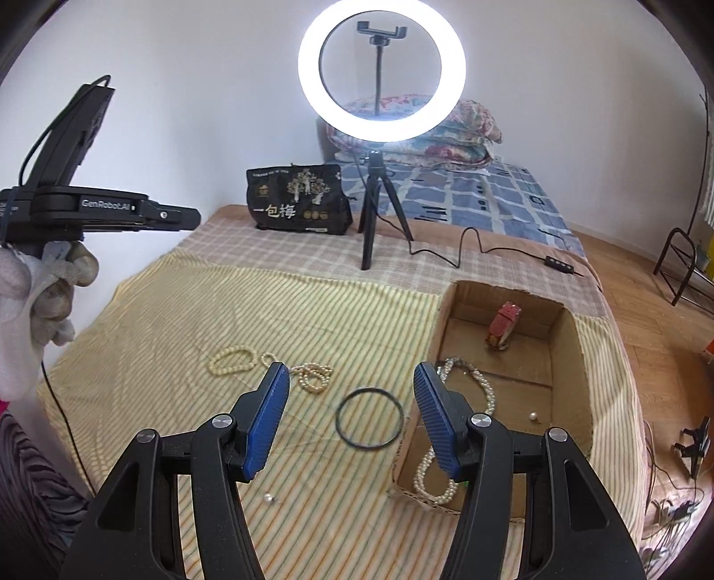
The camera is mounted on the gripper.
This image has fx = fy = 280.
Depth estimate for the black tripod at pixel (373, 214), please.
The black tripod at pixel (373, 214) sits about 450 millimetres away.
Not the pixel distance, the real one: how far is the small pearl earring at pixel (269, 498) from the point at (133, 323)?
Somewhere around 394 millimetres.
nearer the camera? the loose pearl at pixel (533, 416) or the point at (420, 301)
The loose pearl at pixel (533, 416), it seems.
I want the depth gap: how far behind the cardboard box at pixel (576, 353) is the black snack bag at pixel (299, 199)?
320 millimetres more distance.
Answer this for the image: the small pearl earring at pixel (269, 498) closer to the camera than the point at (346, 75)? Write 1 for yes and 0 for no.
1
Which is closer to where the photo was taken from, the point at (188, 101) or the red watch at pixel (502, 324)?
The nearer one is the red watch at pixel (502, 324).
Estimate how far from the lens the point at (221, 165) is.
664 millimetres from the camera.
